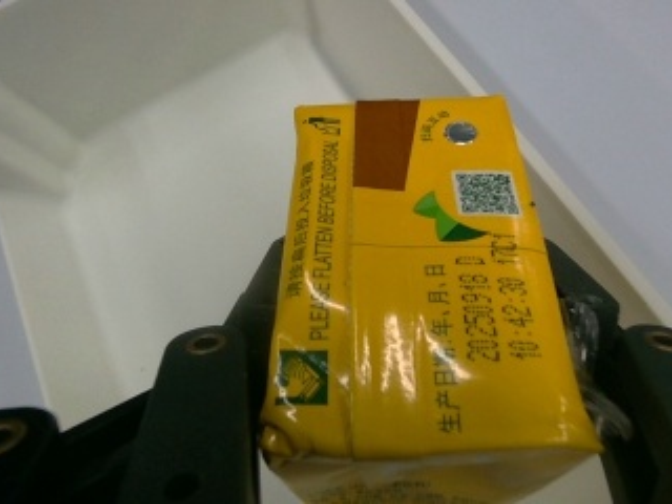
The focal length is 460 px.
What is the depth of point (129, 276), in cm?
23.8
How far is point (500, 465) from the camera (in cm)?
6.6
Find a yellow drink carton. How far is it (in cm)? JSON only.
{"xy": [425, 410], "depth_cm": 6.4}
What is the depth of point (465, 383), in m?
0.066
